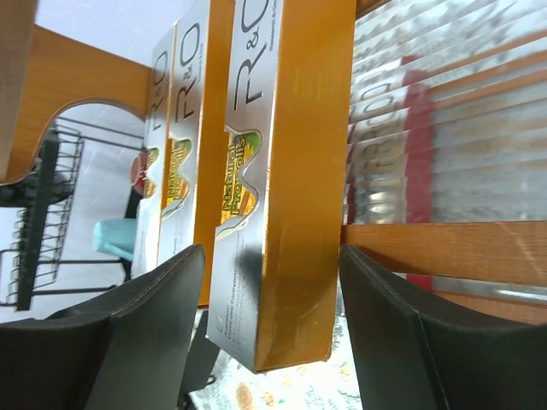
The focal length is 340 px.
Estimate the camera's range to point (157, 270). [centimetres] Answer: 11.0 centimetres
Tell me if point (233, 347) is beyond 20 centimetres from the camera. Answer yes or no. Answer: no
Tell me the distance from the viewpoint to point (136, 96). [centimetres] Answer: 26.4 centimetres
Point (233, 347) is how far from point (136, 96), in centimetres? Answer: 21.3 centimetres
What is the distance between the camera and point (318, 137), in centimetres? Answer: 14.1 centimetres
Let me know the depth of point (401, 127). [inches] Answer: 9.6 inches
